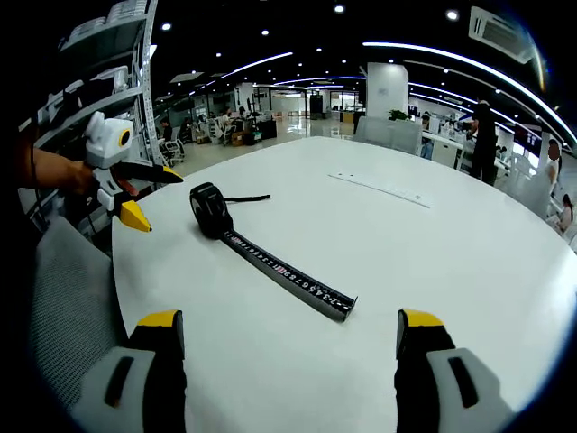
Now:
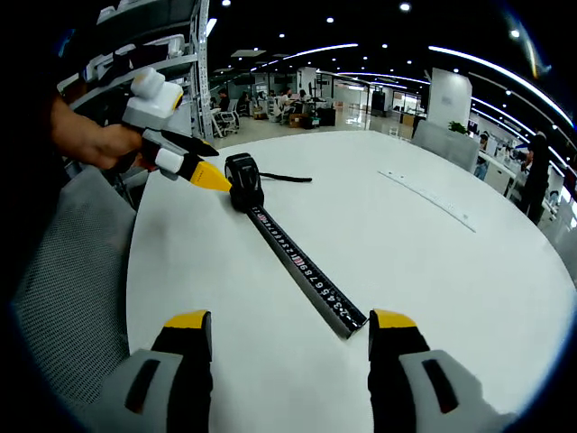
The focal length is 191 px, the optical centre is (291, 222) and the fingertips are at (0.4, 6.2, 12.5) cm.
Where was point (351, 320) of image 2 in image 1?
[341, 305]
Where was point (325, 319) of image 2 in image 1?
[319, 310]
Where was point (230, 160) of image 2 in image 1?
[195, 191]
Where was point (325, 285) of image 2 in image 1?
[310, 283]
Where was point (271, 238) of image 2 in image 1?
[250, 256]
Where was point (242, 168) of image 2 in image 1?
[209, 197]
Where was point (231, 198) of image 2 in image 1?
[201, 228]
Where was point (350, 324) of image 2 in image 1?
[342, 308]
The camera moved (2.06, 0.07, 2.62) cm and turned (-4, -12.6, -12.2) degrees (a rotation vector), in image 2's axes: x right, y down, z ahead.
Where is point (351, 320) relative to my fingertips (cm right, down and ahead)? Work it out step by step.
Same point in image 1: (341, 305)
Lens distortion: too large to triangulate
Estimated depth ~ 15.5 cm
Right of the camera ~ 5.6 cm
Down from the camera ~ 9.1 cm
From the fingertips = (right, down, depth) - fingertips = (5.6, 9.1, 15.5) - (0.4, 6.2, 12.5) = (5.2, 2.9, 3.0) cm
If I closed now, would that point be between the fingertips? no
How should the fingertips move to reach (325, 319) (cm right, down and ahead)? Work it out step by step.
Same point in image 1: (319, 310)
Lens distortion: too large to triangulate
Estimated depth ~ 17.2 cm
Right of the camera ~ 3.5 cm
Down from the camera ~ 9.7 cm
From the fingertips = (right, down, depth) - fingertips = (3.5, 9.7, 17.2) - (0.4, 6.2, 12.5) = (3.1, 3.5, 4.7) cm
If I closed now, would that point be between the fingertips? no
